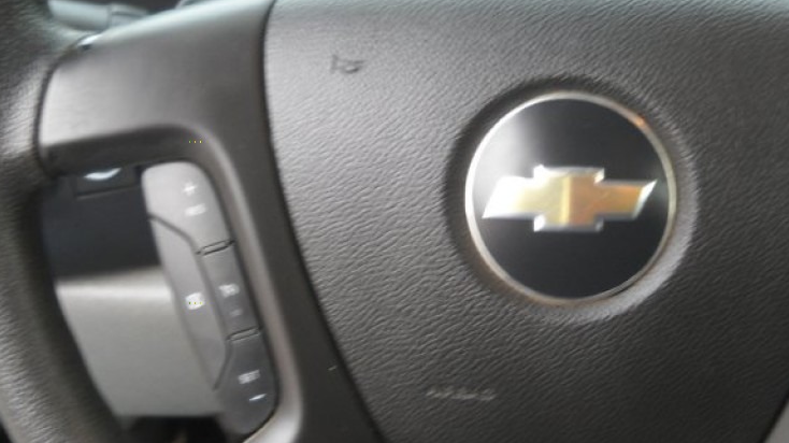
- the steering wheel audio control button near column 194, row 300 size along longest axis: 2.2 in
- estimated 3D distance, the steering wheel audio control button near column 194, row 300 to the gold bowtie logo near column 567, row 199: 6.0 in
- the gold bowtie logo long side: 1.9 in
